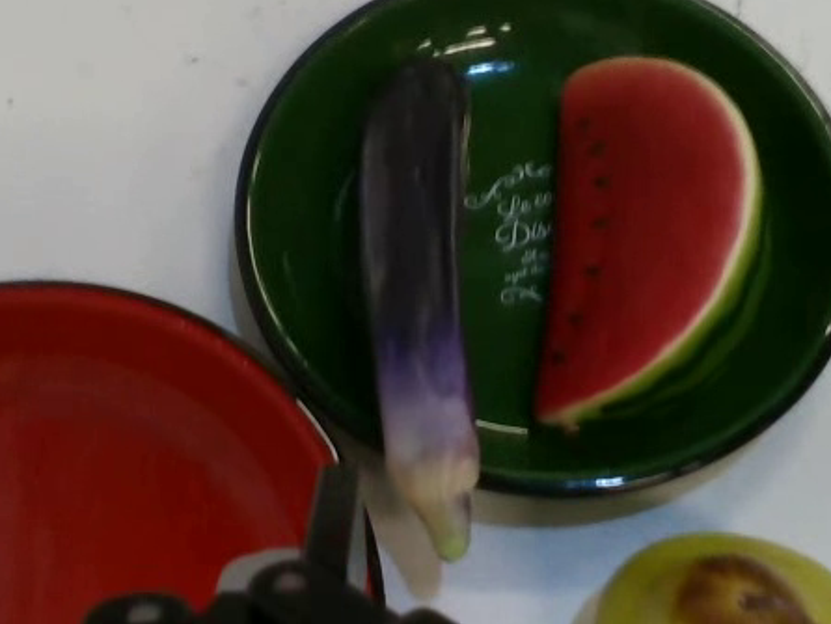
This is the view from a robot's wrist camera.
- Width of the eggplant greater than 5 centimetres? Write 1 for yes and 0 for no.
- 0
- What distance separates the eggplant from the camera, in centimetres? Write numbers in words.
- Thirty-six centimetres
